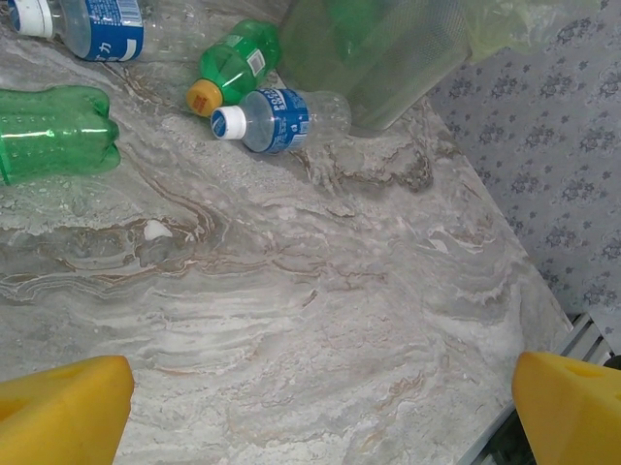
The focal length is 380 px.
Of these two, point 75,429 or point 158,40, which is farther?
point 158,40

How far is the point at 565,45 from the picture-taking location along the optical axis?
626mm

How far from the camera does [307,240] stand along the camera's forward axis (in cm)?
38.9

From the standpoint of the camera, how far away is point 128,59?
354 millimetres

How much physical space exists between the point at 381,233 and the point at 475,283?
165 mm

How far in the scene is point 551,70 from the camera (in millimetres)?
646

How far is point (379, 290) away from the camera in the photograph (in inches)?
16.19

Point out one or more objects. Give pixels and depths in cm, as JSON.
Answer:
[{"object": "bin", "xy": [378, 49], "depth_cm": 41.3}, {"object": "green bottle", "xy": [53, 131], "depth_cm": 24.0}]

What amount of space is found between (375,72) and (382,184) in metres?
0.143

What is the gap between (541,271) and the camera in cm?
71.0

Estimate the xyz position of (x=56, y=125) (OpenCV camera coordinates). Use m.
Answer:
(-0.165, -0.069, 0.241)

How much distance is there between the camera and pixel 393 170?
53.9cm

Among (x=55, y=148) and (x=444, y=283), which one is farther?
(x=444, y=283)

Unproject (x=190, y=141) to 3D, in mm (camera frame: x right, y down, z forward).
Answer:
(-121, -89, 368)

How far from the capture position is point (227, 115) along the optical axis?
347 mm

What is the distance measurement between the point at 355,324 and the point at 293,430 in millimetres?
118

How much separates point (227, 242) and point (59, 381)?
26.4 centimetres

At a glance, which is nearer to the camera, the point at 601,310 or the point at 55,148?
the point at 55,148
